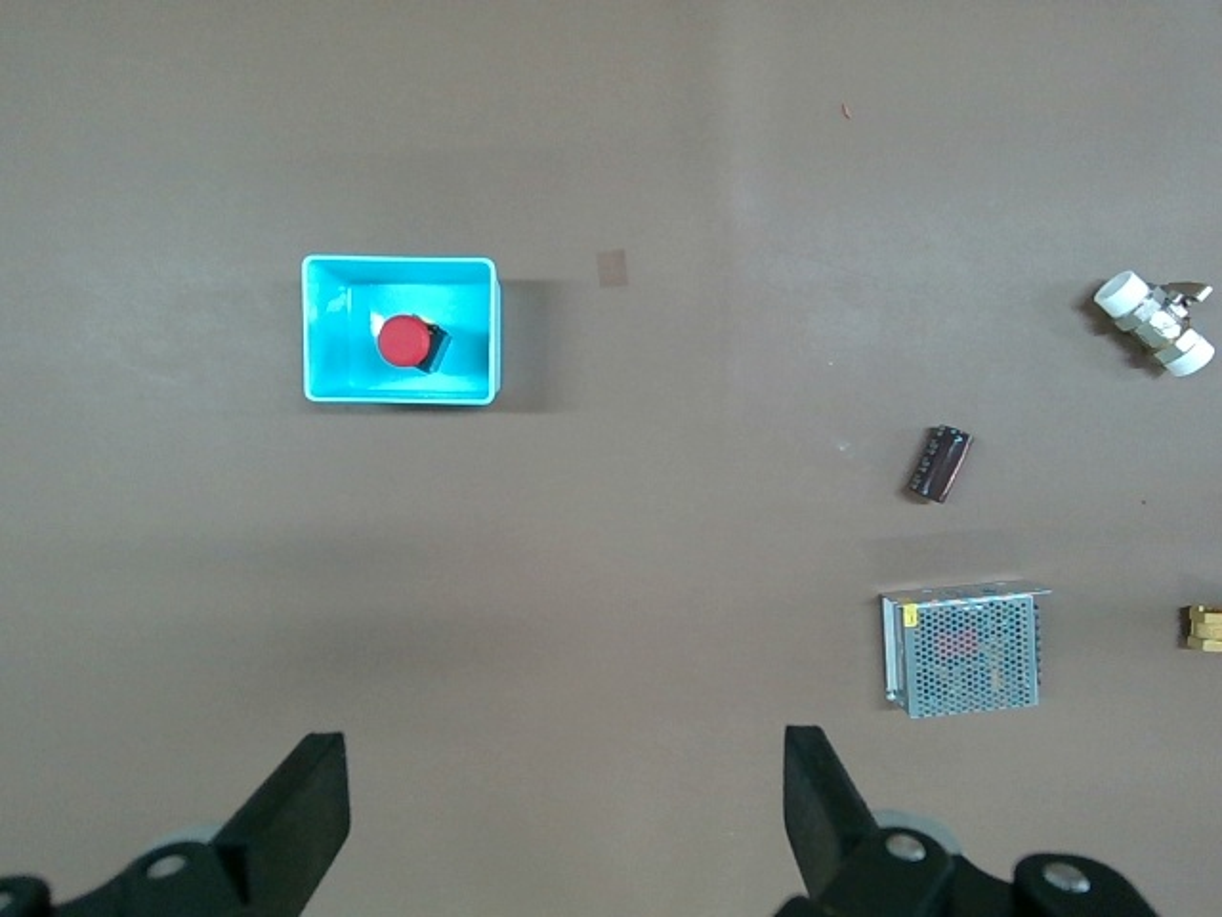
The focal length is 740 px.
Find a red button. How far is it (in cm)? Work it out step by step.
Location: (405, 339)
Edge pixels: (379, 341), (430, 341)
Size in pixels = 430 - 379 = 51 px
True size ~ 3.8 cm
Distance = focal length * true size / size in pixels = 740 * 3.8 / 51 = 55.1 cm
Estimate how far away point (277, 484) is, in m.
0.634
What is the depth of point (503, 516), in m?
0.638
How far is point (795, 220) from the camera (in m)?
0.614
